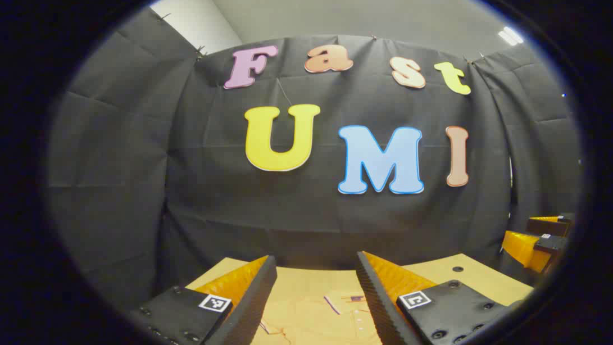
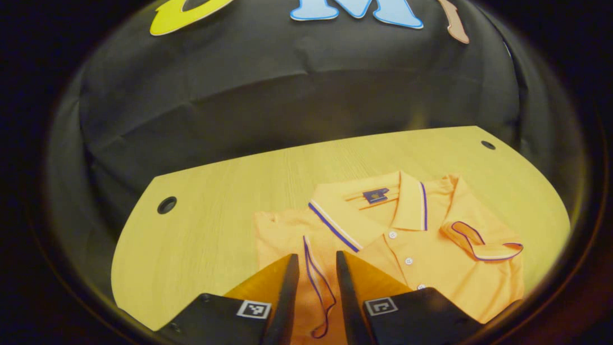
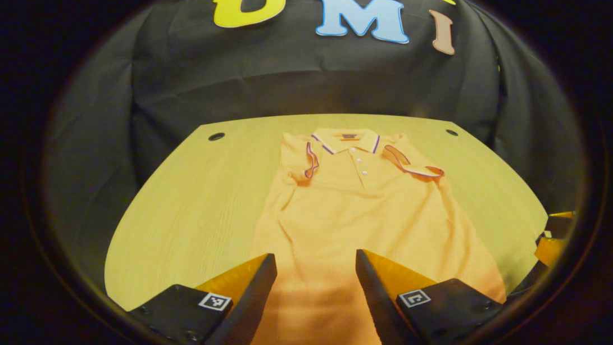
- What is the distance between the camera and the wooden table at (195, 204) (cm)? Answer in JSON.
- {"estimate_cm": 27.8}
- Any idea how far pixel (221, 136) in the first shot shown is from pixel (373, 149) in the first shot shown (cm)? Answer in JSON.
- {"estimate_cm": 75.2}
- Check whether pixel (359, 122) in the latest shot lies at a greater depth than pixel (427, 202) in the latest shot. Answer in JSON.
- {"estimate": true}
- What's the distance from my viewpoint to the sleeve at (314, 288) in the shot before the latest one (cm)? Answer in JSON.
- {"estimate_cm": 14.5}
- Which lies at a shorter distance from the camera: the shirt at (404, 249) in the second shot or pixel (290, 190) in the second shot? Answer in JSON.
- {"estimate": "shirt at (404, 249) in the second shot"}
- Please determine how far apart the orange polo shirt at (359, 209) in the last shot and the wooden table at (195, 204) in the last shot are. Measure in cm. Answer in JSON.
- {"estimate_cm": 28.4}
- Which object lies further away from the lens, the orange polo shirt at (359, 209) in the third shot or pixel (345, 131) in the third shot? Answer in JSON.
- {"estimate": "pixel (345, 131) in the third shot"}
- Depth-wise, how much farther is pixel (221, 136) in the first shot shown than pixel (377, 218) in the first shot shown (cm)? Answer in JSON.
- {"estimate_cm": 11.2}
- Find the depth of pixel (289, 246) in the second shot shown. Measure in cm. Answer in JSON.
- {"estimate_cm": 19.5}
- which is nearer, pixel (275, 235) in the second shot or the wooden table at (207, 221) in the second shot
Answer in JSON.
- {"estimate": "pixel (275, 235) in the second shot"}
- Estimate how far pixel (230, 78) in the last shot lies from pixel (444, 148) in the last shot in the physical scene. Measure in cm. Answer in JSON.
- {"estimate_cm": 82.9}
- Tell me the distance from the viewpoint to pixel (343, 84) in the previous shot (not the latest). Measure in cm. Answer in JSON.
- {"estimate_cm": 40.9}
